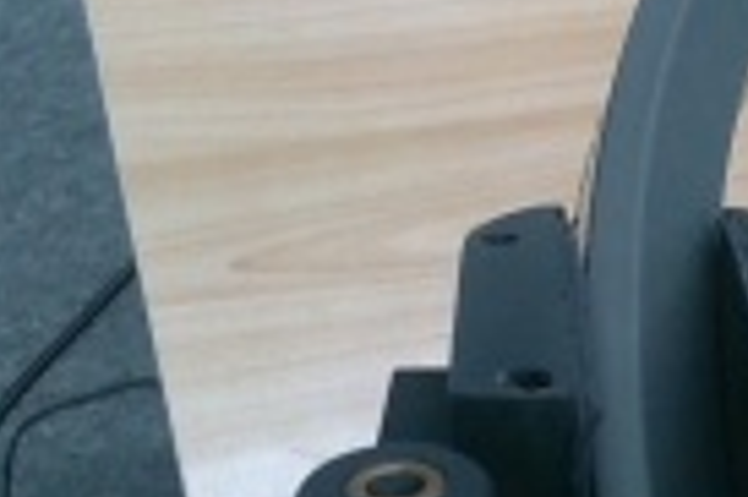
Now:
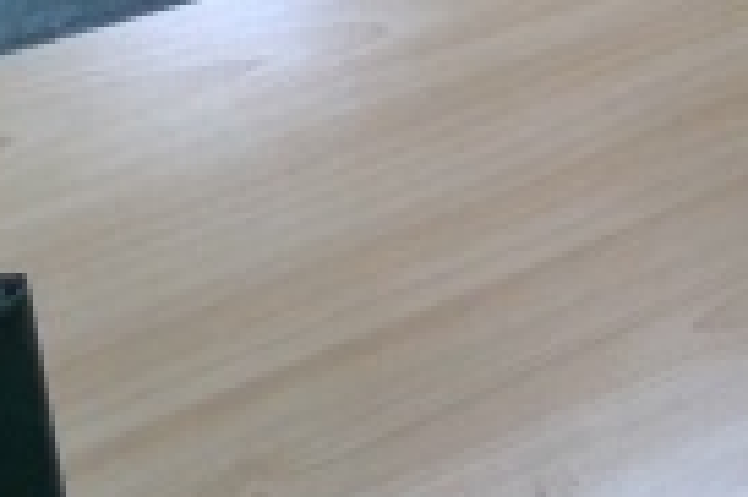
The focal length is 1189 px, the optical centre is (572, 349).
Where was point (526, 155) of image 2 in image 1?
out of view
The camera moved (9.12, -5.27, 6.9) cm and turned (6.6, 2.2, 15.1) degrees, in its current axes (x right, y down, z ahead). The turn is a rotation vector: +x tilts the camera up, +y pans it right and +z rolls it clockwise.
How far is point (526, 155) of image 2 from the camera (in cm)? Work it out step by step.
Match in image 1: out of view, so can't triangulate
Estimated depth ≈ 43.5 cm
